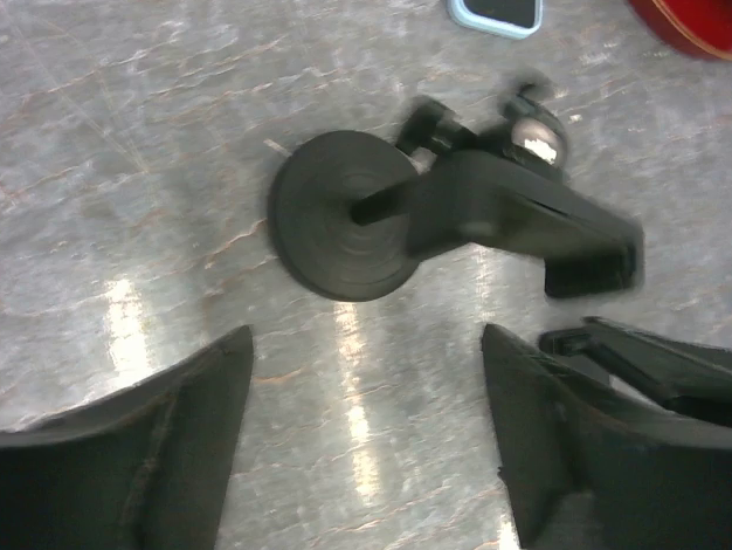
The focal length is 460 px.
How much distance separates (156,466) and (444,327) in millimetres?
275

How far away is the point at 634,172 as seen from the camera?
40.0 centimetres

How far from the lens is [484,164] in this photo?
0.134 metres

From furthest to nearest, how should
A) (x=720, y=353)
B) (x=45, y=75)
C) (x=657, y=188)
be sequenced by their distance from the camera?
(x=657, y=188), (x=45, y=75), (x=720, y=353)

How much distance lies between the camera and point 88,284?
0.260 meters

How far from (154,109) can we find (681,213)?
17.64 inches

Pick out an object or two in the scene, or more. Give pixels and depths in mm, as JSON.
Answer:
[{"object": "black round-based phone stand", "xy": [344, 217], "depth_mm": 290}]

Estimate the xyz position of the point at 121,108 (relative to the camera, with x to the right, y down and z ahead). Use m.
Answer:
(-0.141, -0.096, 0.264)

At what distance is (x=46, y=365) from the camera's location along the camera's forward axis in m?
0.255

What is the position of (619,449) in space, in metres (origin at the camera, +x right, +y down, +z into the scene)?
(0.037, 0.025, 0.065)

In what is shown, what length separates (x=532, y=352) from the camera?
4.52 inches

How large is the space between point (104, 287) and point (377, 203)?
0.537 ft

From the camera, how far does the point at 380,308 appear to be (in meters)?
0.321

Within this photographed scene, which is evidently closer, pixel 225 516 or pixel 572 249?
pixel 572 249

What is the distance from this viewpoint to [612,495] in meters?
0.067

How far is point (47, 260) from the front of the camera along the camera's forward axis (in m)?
0.254

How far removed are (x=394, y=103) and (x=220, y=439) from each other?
26.7 cm

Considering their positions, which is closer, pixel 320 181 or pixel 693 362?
pixel 693 362
